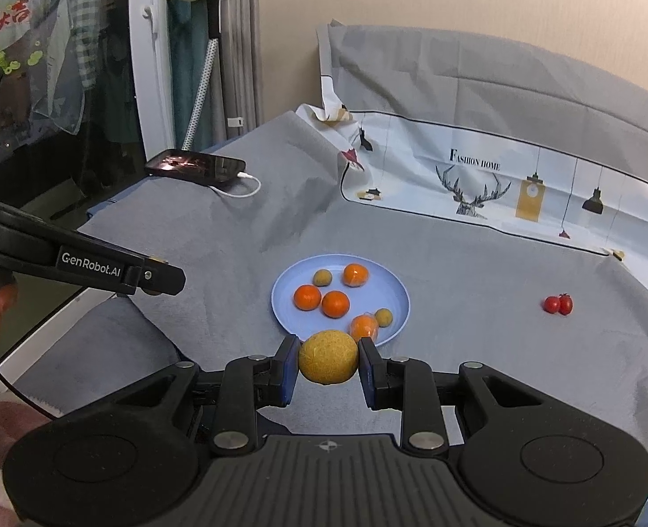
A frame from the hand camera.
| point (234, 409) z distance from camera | 0.069 m |
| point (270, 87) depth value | 1.102 m |
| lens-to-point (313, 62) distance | 0.972 m |
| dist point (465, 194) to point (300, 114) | 0.435 m |
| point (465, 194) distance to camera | 0.755 m |
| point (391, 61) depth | 0.704 m |
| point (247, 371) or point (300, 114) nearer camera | point (247, 371) |
